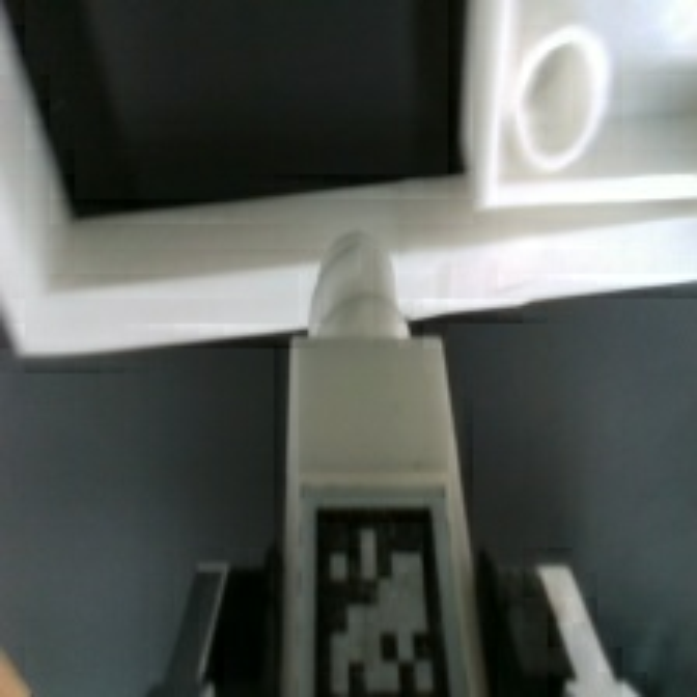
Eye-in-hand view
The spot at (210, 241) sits 0.207 meters from the camera.
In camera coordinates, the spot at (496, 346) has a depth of 0.257 meters.
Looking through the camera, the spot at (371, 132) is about 0.208 meters away.
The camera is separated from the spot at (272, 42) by 0.192 meters.
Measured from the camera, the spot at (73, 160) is 0.205 meters away.
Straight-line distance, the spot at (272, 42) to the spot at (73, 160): 0.089 meters.
